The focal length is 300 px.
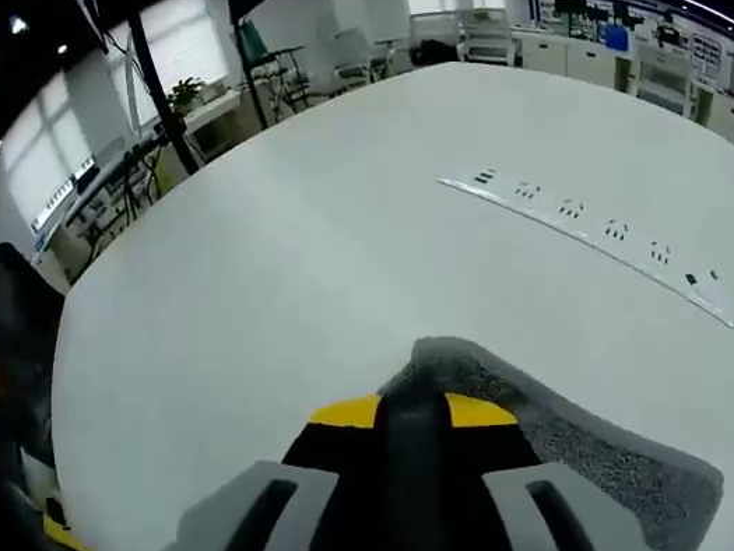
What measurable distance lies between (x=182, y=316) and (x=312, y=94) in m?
2.88

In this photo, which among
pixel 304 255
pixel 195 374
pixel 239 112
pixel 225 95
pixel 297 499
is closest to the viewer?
pixel 297 499

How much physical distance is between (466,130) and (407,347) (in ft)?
0.96

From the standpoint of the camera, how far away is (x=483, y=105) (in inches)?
14.90

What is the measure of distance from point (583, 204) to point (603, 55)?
2.28 m

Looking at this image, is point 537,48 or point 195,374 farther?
point 537,48

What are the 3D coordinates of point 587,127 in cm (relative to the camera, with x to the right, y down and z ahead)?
(29.3, -20.1, 28.0)

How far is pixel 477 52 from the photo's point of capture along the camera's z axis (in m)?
1.86

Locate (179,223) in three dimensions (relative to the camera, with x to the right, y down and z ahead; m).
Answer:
(-0.265, -0.069, 0.350)

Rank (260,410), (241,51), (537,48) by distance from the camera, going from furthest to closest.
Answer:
(537,48)
(241,51)
(260,410)

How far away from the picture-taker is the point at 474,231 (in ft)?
0.66

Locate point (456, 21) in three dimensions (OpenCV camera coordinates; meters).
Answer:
(0.675, -2.154, 1.728)

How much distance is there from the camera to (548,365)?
12.5 cm

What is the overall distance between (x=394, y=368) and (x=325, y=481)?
9.5 cm

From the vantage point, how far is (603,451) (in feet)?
0.25

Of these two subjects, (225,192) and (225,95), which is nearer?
(225,192)

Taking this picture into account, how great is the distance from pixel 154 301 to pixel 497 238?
0.32 meters

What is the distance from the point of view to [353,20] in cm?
284.8

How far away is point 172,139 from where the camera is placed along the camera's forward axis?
57.1cm

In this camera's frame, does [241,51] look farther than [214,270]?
Yes

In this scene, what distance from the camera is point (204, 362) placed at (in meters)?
0.18

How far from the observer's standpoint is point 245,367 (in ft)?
0.56

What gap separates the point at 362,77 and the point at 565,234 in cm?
299.0
